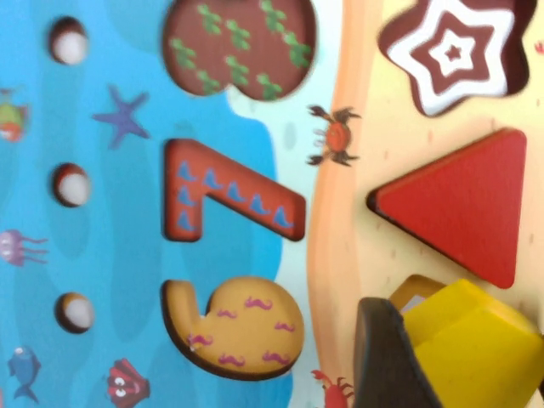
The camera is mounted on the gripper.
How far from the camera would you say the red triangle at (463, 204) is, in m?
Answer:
Its depth is about 0.114 metres.
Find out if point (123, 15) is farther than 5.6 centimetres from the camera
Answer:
yes
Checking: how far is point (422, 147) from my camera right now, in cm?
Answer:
Looks like 11.9 centimetres.
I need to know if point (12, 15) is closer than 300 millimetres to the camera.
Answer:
yes
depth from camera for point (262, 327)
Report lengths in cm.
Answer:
About 13.7 centimetres.
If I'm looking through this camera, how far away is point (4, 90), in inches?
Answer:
5.5 inches, roughly.
